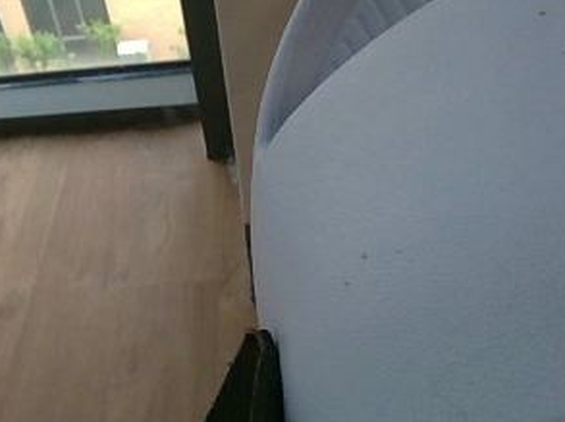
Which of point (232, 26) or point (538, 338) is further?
point (232, 26)

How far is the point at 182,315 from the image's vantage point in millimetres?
818

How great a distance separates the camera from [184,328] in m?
0.806

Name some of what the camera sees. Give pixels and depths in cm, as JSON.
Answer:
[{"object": "white slipper", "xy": [550, 218], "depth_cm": 7.0}]

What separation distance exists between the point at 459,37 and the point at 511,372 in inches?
1.58

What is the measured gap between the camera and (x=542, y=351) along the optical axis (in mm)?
64

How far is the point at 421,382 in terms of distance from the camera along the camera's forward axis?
0.068 m

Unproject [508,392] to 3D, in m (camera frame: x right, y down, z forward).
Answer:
(0.018, 0.014, 0.063)

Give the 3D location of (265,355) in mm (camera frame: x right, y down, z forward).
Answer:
(-2, 16, 85)

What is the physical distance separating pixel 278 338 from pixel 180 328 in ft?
2.409

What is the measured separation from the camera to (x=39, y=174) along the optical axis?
1007mm

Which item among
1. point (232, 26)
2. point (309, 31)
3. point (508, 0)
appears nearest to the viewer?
point (508, 0)

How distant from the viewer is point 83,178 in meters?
0.992

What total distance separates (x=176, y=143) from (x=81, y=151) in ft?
0.431

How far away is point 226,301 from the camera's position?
826 millimetres

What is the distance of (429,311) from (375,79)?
3.4 cm

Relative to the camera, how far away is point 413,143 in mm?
83

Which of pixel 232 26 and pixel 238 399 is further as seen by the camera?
pixel 232 26
